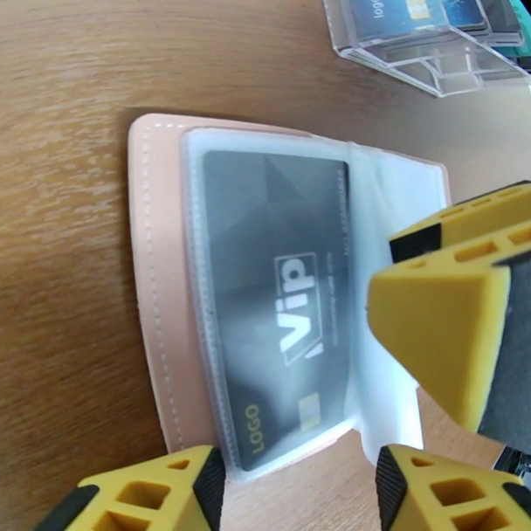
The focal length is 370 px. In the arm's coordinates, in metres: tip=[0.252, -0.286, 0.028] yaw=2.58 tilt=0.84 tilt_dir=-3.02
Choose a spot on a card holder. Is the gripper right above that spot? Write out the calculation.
Card holder: at (158, 263)
Going straight down, the gripper lands at: (283, 439)
Gap right in the image ≈ -0.033 m
Gap up in the image ≈ 0.051 m
Image right, in the arm's axes = (cos(yaw), sin(yaw)) = (cos(2.58), sin(2.58)) = (-0.846, 0.533)
Image up, in the arm's axes = (-sin(yaw), cos(yaw)) = (-0.533, -0.846)
Move = gap right × image right + gap up × image up = -0.033 × (-0.846, 0.533) + 0.051 × (-0.533, -0.846) = (0.001, -0.061) m
New position = tip + move = (0.252, -0.286) + (0.001, -0.061) = (0.253, -0.347) m
Length of the move = √(0.001² + (-0.061)²) = 0.061 m
Lined up (within 0.02 m)? 0.061 ≥ 0.02, so no
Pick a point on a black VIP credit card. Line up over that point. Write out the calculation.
Black VIP credit card: at (278, 306)
Going straight down, the gripper lands at: (283, 439)
Gap right in the image ≈ -0.002 m
Gap up in the image ≈ 0.040 m
Image right, in the arm's axes = (cos(yaw), sin(yaw)) = (cos(2.58), sin(2.58)) = (-0.846, 0.533)
Image up, in the arm's axes = (-sin(yaw), cos(yaw)) = (-0.533, -0.846)
Move = gap right × image right + gap up × image up = -0.002 × (-0.846, 0.533) + 0.040 × (-0.533, -0.846) = (-0.020, -0.035) m
New position = tip + move = (0.252, -0.286) + (-0.020, -0.035) = (0.232, -0.321) m
Length of the move = √((-0.020)² + (-0.035)²) = 0.040 m
Lined up already (within 0.02 m)? 0.040 ≥ 0.02, so no
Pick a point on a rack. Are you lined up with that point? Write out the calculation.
Rack: at (426, 44)
Going straight down, the gripper lands at: (283, 439)
Gap right in the image ≈ 0.054 m
Gap up in the image ≈ 0.141 m
Image right, in the arm's axes = (cos(yaw), sin(yaw)) = (cos(2.58), sin(2.58)) = (-0.846, 0.533)
Image up, in the arm's axes = (-sin(yaw), cos(yaw)) = (-0.533, -0.846)
Move = gap right × image right + gap up × image up = 0.054 × (-0.846, 0.533) + 0.141 × (-0.533, -0.846) = (-0.121, -0.091) m
New position = tip + move = (0.252, -0.286) + (-0.121, -0.091) = (0.131, -0.377) m
Length of the move = √((-0.121)² + (-0.091)²) = 0.151 m
Lined up (within 0.02 m)? 0.151 ≥ 0.02, so no
